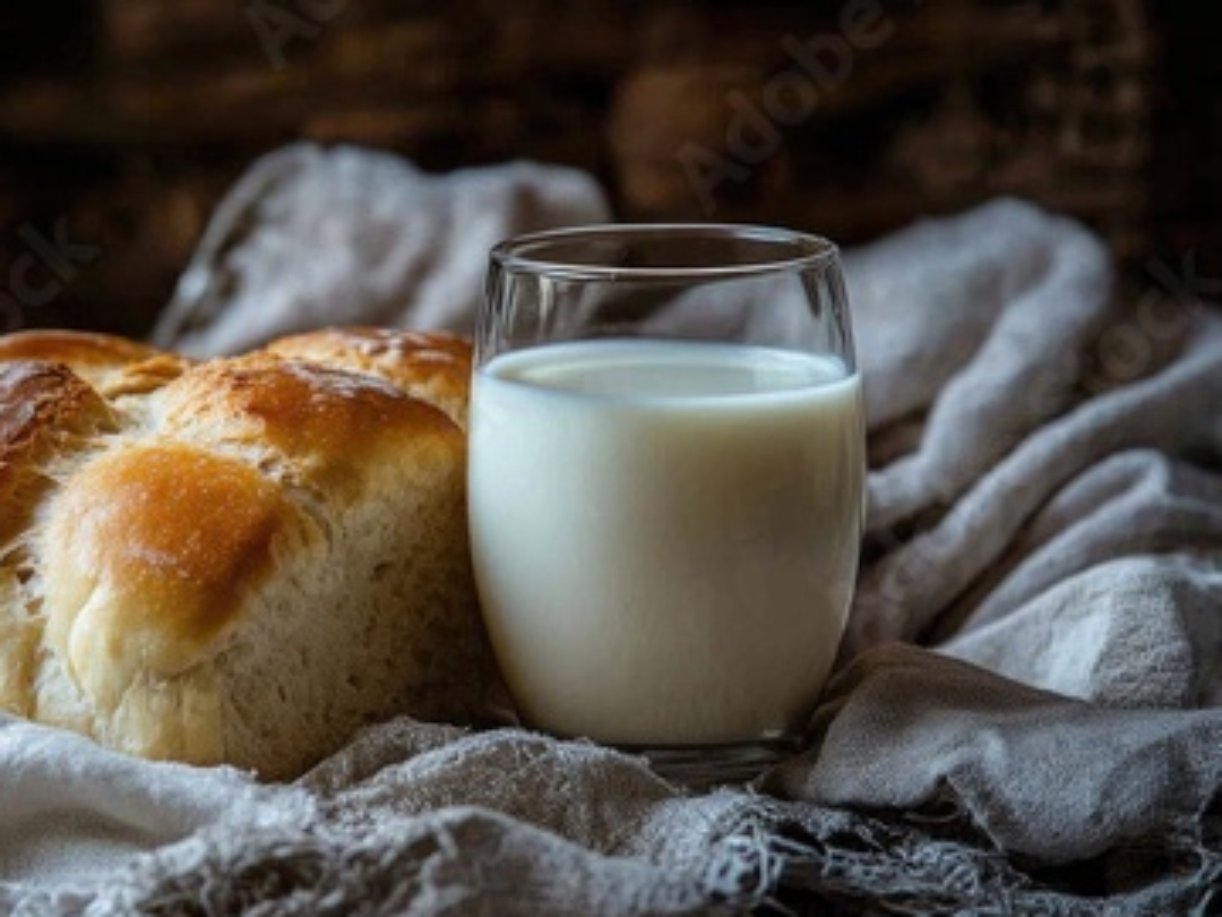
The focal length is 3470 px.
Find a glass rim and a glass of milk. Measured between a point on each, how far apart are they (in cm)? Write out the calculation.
Glass rim: pixel (660, 232), depth ≈ 74.1 cm
Glass of milk: pixel (667, 483), depth ≈ 69.6 cm
Gap in the image plane ≈ 5.4 cm
Depth gap = 74.1 - 69.6 = 4.5 cm
Distance = sqrt(gap in the image plane^2 + depth gap^2) = sqrt(5.4^2 + 4.5^2) = 7.0 cm
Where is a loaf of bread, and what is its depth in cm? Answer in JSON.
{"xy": [137, 541], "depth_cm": 68.9}
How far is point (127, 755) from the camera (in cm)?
67.8
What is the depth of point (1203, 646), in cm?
76.8
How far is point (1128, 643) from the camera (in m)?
0.77
